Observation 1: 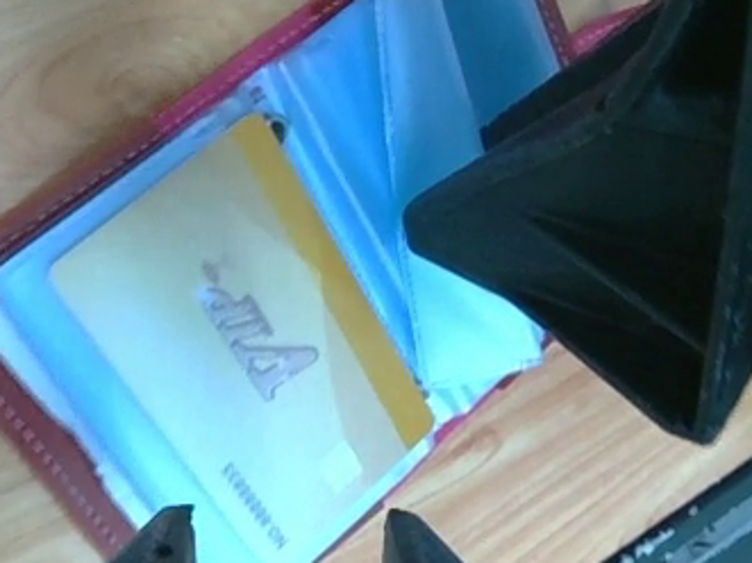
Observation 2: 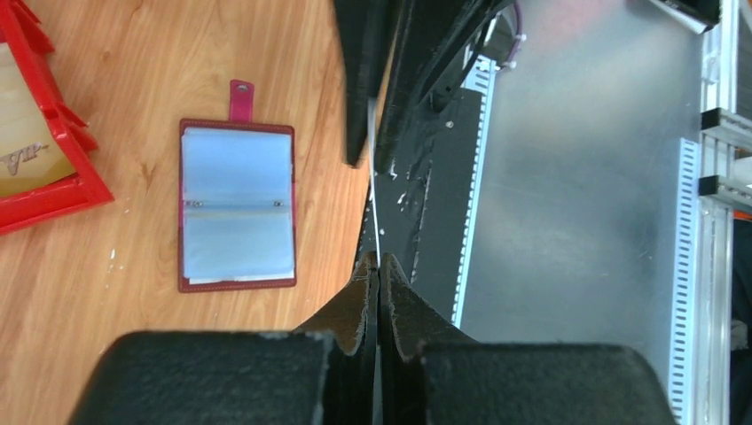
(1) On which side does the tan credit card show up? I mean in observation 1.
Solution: left
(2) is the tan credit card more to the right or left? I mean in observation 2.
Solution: left
